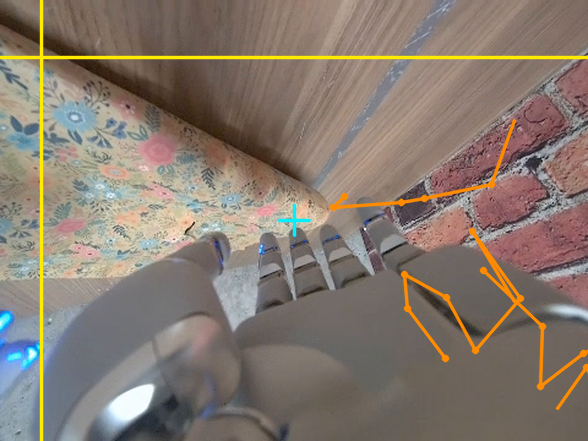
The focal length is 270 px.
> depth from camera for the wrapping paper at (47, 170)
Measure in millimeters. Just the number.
160
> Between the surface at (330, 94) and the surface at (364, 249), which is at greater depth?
surface at (364, 249)
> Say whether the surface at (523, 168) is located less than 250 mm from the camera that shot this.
no
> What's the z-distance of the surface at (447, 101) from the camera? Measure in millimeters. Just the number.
332
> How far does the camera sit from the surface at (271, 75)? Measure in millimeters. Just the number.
206
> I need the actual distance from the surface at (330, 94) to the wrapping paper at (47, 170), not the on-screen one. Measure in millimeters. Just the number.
219
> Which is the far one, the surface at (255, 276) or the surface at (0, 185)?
surface at (255, 276)
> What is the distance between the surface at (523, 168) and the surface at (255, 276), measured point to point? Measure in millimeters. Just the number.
511
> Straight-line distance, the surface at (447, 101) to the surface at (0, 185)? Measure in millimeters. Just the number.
412
